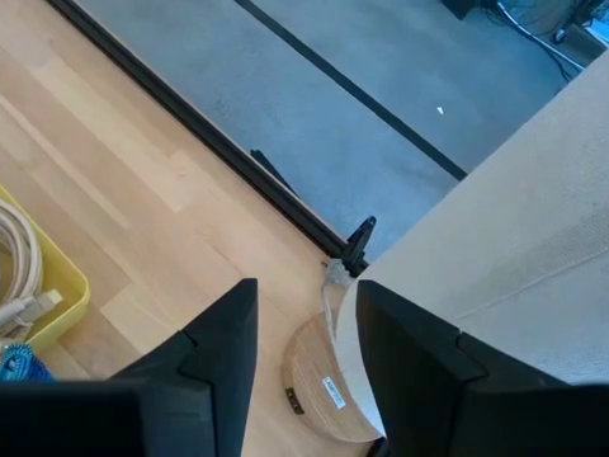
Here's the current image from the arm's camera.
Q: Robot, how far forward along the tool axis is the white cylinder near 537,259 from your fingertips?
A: 1.2 in
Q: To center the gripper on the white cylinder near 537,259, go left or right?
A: right
